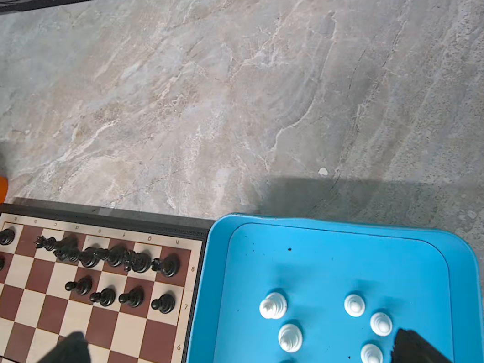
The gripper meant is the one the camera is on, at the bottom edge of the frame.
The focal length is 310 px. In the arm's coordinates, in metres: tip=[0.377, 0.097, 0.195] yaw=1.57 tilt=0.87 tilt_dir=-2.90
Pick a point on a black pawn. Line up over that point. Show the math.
Black pawn: at (164, 303)
Spot straight below the gripper: (295, 318)
Gap right in the picture ≈ -0.110 m
Gap up in the picture ≈ 0.011 m
Picture right, in the arm's axes = (cos(yaw), sin(yaw)) = (cos(1.57), sin(1.57)) = (0.001, 1.000)
Picture up, in the arm's axes = (-sin(yaw), cos(yaw)) = (-1.000, 0.001)
Move = gap right × picture right + gap up × picture up = -0.110 × (0.001, 1.000) + 0.011 × (-1.000, 0.001) = (-0.011, -0.110) m
New position = tip + move = (0.377, 0.097) + (-0.011, -0.110) = (0.366, -0.013) m
Distance to move = √((-0.011)² + (-0.110)²) = 0.111 m
Lined up before moving (within 0.02 m)? 0.111 ≥ 0.02, so no
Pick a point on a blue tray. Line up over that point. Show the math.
Blue tray: at (411, 270)
Spot straight below the gripper: (295, 318)
Gap right in the picture ≈ 0.094 m
Gap up in the picture ≈ 0.034 m
Picture right, in the arm's axes = (cos(yaw), sin(yaw)) = (cos(1.57), sin(1.57)) = (0.001, 1.000)
Picture up, in the arm's axes = (-sin(yaw), cos(yaw)) = (-1.000, 0.001)
Move = gap right × picture right + gap up × picture up = 0.094 × (0.001, 1.000) + 0.034 × (-1.000, 0.001) = (-0.034, 0.094) m
New position = tip + move = (0.377, 0.097) + (-0.034, 0.094) = (0.343, 0.191) m
Distance to move = √((-0.034)² + 0.094²) = 0.100 m
Lined up before moving (within 0.02 m)? 0.100 ≥ 0.02, so no
